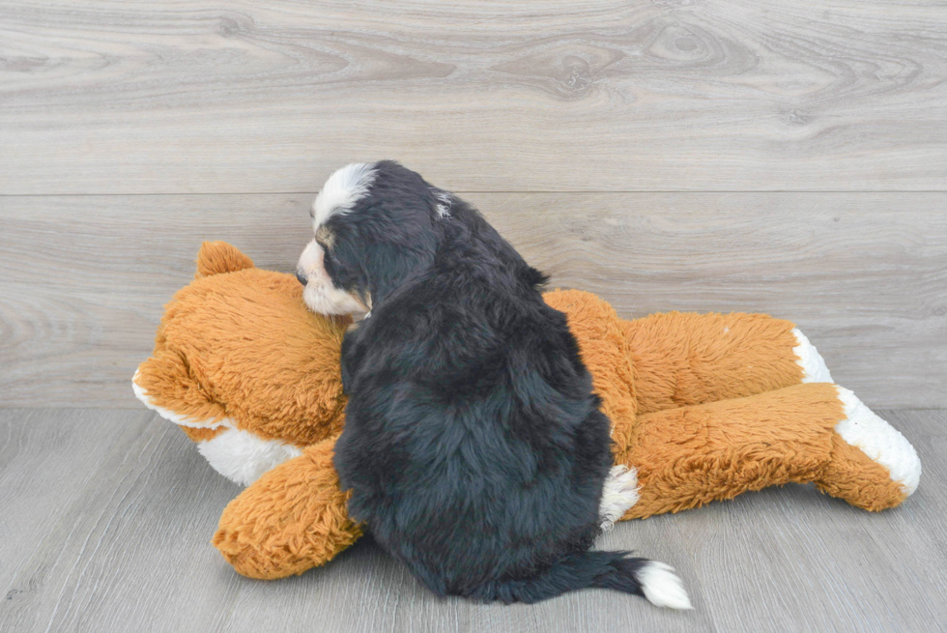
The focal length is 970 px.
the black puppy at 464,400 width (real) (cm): 22.3
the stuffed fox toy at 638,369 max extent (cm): 71.8
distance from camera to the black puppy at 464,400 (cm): 78.7
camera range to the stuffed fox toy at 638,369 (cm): 97.0
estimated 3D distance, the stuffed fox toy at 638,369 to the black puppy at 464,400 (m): 0.252
